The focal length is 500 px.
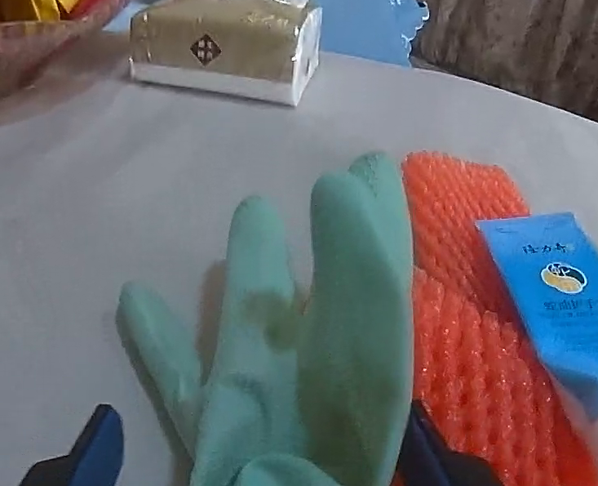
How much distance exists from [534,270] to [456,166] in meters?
0.08

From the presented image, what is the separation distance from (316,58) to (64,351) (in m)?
0.29

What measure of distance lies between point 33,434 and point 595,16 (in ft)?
6.68

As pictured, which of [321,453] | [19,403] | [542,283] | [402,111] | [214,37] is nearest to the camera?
[321,453]

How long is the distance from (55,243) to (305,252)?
0.11m

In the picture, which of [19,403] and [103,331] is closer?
[19,403]

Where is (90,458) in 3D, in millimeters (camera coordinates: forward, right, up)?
(87, -41, -43)

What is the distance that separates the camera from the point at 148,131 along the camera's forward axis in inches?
10.81

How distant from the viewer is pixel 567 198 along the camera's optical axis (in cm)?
28.4

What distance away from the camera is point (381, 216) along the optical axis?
3.87 inches

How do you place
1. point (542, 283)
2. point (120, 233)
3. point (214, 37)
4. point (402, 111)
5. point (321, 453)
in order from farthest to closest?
point (402, 111), point (214, 37), point (120, 233), point (542, 283), point (321, 453)

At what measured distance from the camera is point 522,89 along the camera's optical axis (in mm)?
1844

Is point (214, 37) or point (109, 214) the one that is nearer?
point (109, 214)

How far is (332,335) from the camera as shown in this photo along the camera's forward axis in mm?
103

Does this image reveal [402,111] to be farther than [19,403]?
Yes

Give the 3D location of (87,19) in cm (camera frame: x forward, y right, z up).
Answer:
(27.0, -12.8, 14.2)

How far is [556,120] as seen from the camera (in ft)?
1.26

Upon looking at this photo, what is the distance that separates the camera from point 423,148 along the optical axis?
0.983 ft

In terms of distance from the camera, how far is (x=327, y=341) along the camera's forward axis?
0.342ft

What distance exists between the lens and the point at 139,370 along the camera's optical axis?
0.15 metres

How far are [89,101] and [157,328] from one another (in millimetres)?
210

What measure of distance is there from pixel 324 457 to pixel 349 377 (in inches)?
0.76

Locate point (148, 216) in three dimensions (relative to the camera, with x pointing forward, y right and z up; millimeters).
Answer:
(216, -67, 13)
